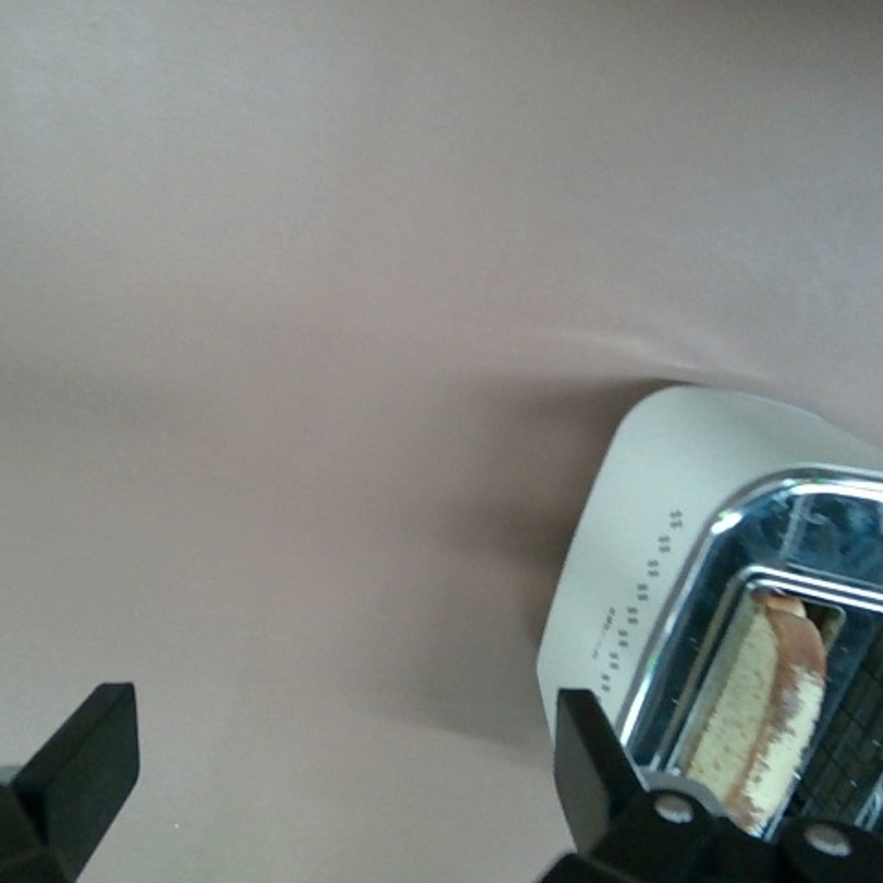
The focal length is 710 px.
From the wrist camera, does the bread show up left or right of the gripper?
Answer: right
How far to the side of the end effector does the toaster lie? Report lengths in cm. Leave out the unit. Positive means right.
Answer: +15.1
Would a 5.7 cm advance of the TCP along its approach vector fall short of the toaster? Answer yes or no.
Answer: yes
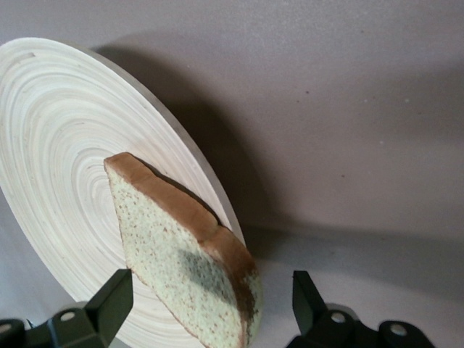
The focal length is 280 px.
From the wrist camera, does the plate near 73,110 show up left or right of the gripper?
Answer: left
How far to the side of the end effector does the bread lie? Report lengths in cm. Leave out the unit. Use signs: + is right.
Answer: -1.1
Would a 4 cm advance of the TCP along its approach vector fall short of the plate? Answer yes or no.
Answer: yes
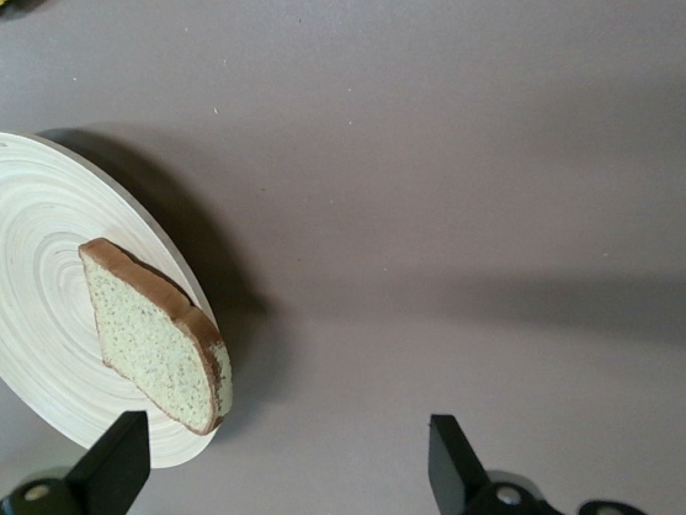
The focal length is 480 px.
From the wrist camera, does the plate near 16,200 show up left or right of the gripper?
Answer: left
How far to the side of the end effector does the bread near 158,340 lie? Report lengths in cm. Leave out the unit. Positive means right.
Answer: -9.8
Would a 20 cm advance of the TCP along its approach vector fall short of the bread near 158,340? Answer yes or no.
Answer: no
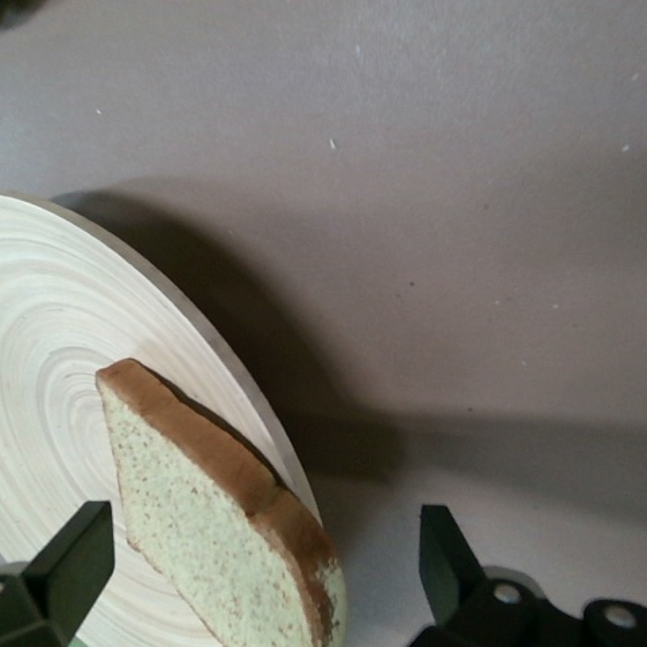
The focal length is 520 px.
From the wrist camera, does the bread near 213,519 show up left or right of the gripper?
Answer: left
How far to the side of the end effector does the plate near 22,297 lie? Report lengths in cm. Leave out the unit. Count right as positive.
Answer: -13.3
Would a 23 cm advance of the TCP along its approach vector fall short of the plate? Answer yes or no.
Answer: no
